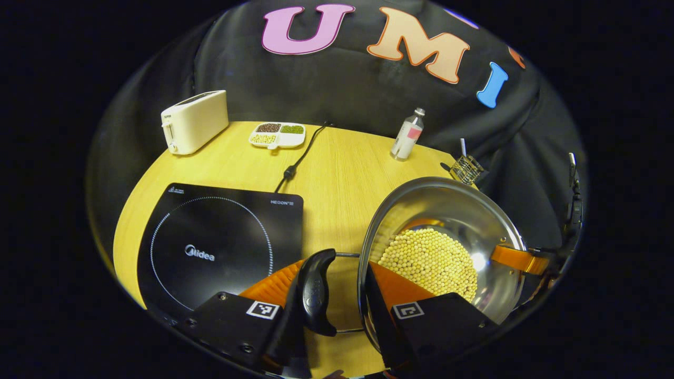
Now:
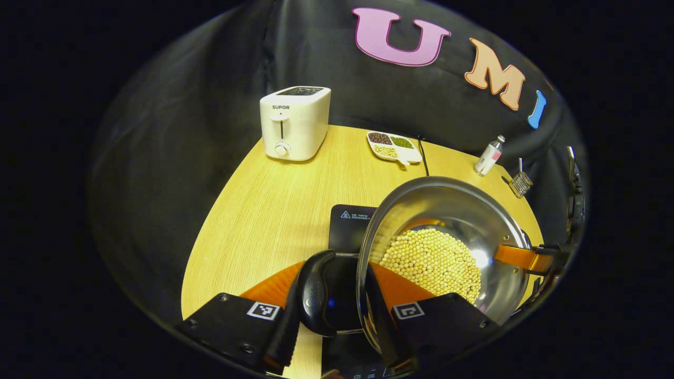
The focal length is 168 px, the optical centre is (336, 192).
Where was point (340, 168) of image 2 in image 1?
[214, 157]
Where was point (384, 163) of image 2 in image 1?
[256, 150]
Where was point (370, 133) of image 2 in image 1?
[262, 125]
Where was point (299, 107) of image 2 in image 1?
[176, 113]
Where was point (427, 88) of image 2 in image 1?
[328, 71]
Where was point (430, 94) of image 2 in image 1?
[333, 77]
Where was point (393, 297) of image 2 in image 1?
on the gripper
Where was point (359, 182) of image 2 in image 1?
[219, 168]
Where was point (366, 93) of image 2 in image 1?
[268, 87]
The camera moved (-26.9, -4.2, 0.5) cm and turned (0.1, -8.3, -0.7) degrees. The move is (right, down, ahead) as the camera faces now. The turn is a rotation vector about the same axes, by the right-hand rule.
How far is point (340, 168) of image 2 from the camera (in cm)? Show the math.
In image 1: (214, 157)
Lens distortion: too large to triangulate
Estimated depth ≈ 37.8 cm
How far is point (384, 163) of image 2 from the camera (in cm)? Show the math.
In image 1: (256, 150)
Lens distortion: too large to triangulate
Estimated depth ≈ 41.0 cm
